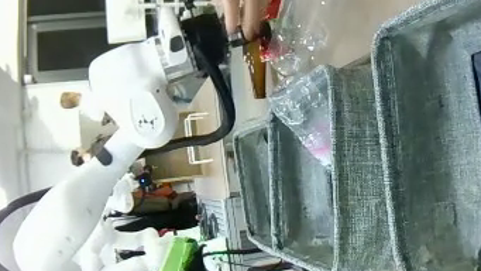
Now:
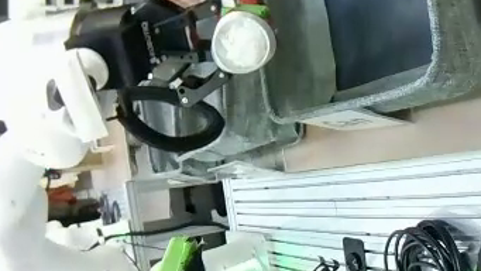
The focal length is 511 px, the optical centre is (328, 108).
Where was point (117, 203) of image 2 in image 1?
[215, 217]
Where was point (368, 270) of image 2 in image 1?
out of view
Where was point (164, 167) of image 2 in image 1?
[261, 229]
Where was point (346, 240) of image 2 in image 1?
out of view
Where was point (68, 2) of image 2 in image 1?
out of view
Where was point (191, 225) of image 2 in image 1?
hidden
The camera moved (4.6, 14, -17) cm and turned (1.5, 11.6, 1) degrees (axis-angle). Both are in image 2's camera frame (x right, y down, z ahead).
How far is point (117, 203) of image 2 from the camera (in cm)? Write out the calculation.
Match in image 1: (215, 217)
Lens distortion: too large to triangulate
Estimated depth ≈ 263.1 cm
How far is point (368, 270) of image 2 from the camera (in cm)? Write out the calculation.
Match in image 1: out of view, so can't triangulate
Estimated depth ≈ 83.1 cm
